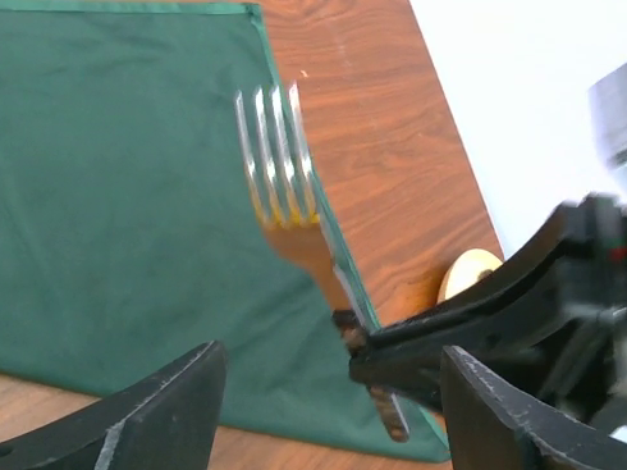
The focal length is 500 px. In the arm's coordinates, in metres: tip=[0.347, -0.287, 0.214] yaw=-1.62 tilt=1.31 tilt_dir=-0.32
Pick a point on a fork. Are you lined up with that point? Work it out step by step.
Fork: pixel (289, 217)
Going straight down, the gripper lands at: (95, 403)
Offset right in the picture ≈ -0.005 m (as if seen from straight overhead; perspective puts the point's pixel right of the landing spot)
Offset up in the picture ≈ 0.050 m
Picture right, in the arm's axes = (cos(yaw), sin(yaw)) = (cos(-1.62), sin(-1.62)) = (-0.049, -0.999)
Picture up, in the arm's axes = (-sin(yaw), cos(yaw)) = (0.999, -0.049)
Move = offset right * picture right + offset up * picture up = -0.005 * (-0.049, -0.999) + 0.050 * (0.999, -0.049) = (0.050, 0.003) m
New position = tip + move = (0.347, -0.287) + (0.050, 0.003) = (0.397, -0.284) m
Length of the move = sqrt(0.050^2 + 0.003^2) = 0.050 m
Lined up (within 0.02 m)? 0.050 >= 0.02, so no
